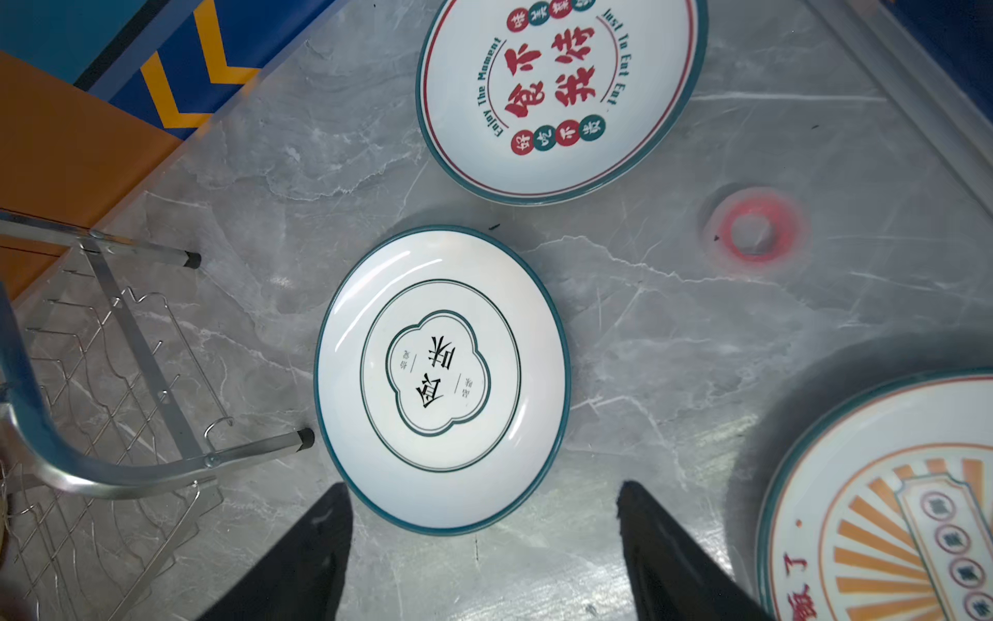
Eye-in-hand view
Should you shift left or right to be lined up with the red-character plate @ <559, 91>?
Right
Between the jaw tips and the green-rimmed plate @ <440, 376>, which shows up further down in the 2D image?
The jaw tips
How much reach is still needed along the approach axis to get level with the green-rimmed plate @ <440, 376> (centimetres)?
Roughly 15.1 cm
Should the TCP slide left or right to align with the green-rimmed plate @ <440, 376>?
Left
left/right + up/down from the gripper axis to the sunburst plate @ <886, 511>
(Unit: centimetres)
Right by 20.5 cm / down by 8.1 cm
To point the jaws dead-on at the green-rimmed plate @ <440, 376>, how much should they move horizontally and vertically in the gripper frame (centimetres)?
Left by 3.1 cm / down by 8.0 cm
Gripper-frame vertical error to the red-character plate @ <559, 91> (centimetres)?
Up by 10.1 cm
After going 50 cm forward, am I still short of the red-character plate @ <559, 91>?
Nope
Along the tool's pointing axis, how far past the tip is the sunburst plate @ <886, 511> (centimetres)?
Roughly 4.9 cm
